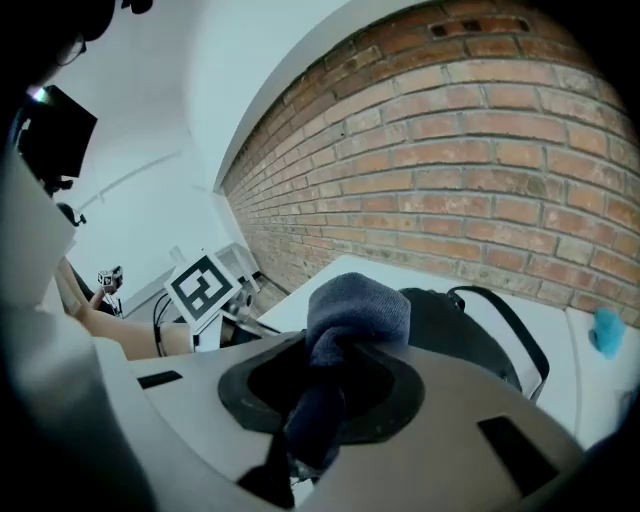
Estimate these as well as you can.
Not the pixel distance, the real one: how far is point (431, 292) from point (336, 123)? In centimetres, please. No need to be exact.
roughly 52 centimetres
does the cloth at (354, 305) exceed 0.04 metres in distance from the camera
yep
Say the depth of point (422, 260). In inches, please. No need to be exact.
roughly 16 inches
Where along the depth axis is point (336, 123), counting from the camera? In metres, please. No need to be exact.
roughly 0.38 metres
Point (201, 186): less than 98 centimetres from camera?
nope
